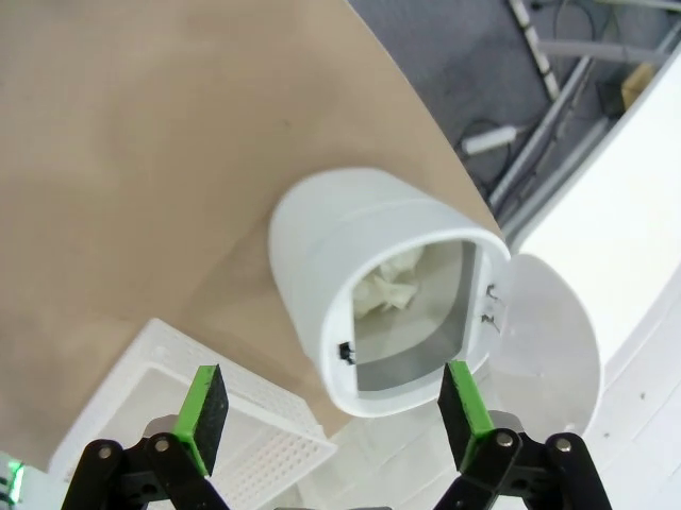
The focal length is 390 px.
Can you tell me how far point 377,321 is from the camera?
0.335 metres

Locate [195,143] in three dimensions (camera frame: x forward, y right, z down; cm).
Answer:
(25.2, -10.3, -8.6)

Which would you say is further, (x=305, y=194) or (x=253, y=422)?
(x=253, y=422)

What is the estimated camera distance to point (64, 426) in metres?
0.315

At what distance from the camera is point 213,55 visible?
227 mm

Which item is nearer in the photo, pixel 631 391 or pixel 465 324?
pixel 465 324

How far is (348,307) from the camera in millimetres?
200

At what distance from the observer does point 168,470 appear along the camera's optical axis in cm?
7.8

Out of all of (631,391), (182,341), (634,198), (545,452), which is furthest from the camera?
(631,391)

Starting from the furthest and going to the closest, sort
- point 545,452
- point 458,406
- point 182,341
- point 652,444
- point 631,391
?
point 631,391 → point 652,444 → point 182,341 → point 458,406 → point 545,452

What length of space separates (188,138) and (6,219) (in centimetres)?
16.2

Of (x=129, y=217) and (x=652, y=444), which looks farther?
(x=652, y=444)

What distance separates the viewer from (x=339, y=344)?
0.212 meters

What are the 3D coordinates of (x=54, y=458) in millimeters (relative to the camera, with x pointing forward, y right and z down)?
(321, -334, 226)

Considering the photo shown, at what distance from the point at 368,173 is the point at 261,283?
0.128m

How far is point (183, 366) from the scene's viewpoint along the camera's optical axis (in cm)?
26.8

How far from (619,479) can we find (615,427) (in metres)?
0.179

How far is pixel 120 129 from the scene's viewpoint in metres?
0.226

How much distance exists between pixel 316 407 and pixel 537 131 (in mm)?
1558

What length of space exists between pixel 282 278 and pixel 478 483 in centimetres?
20.9

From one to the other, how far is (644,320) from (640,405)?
0.311 meters

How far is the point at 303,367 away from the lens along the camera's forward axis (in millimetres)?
388

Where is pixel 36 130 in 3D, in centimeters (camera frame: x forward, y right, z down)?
(19.9, -21.4, -9.5)
